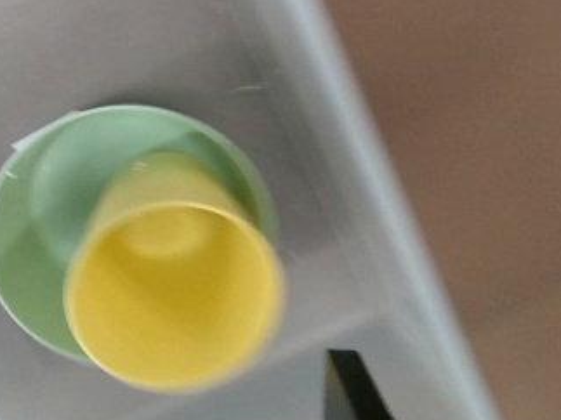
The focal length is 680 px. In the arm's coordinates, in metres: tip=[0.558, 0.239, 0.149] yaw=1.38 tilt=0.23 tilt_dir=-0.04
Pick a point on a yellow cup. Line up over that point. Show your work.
Yellow cup: at (176, 280)
Where the gripper would land: (153, 185)
Gap right in the image ≈ 0.008 m
Gap up in the image ≈ -0.061 m
Image right, in the arm's axes = (cos(yaw), sin(yaw)) = (cos(1.38), sin(1.38)) = (0.190, 0.982)
Image up, in the arm's axes = (-sin(yaw), cos(yaw)) = (-0.982, 0.190)
Move = gap right × image right + gap up × image up = 0.008 × (0.190, 0.982) + (-0.061) × (-0.982, 0.190) = (0.061, -0.004) m
Target = tip + move = (0.558, 0.239) + (0.061, -0.004) = (0.619, 0.235) m
Length of the move = √(0.061² + (-0.004)²) = 0.061 m
Lined up to begin with (within 0.02 m)? 0.061 ≥ 0.02, so no
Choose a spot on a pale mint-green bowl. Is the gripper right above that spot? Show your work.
Pale mint-green bowl: at (37, 228)
Where the gripper would land: (153, 185)
Gap right in the image ≈ -0.059 m
Gap up in the image ≈ -0.043 m
Image right, in the arm's axes = (cos(yaw), sin(yaw)) = (cos(1.38), sin(1.38)) = (0.190, 0.982)
Image up, in the arm's axes = (-sin(yaw), cos(yaw)) = (-0.982, 0.190)
Move = gap right × image right + gap up × image up = -0.059 × (0.190, 0.982) + (-0.043) × (-0.982, 0.190) = (0.031, -0.066) m
Target = tip + move = (0.558, 0.239) + (0.031, -0.066) = (0.589, 0.173) m
Length of the move = √(0.031² + (-0.066)²) = 0.073 m
Lined up (within 0.02 m)? 0.073 ≥ 0.02, so no
